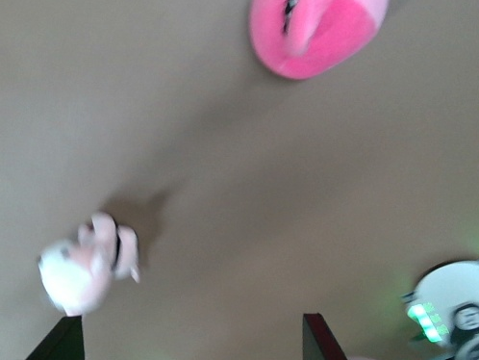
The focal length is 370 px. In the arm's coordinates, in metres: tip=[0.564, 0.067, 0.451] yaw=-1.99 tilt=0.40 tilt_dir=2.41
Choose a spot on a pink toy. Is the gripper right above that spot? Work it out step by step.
Pink toy: pixel (318, 2)
Spot straight below the gripper: (245, 81)
Gap right in the image ≈ 0.075 m
Gap up in the image ≈ 0.113 m
Image right, in the arm's axes = (cos(yaw), sin(yaw)) = (cos(-1.99), sin(-1.99)) = (-0.407, -0.913)
Image up, in the arm's axes = (-sin(yaw), cos(yaw)) = (0.913, -0.407)
Move = gap right · image right + gap up · image up = 0.075 · (-0.407, -0.913) + 0.113 · (0.913, -0.407) = (0.073, -0.114) m
Target = tip + move = (0.564, 0.067) + (0.073, -0.114) = (0.637, -0.047) m
Distance to move = √(0.073² + (-0.114)²) = 0.135 m
Lined up (within 0.02 m)? 0.135 ≥ 0.02, so no
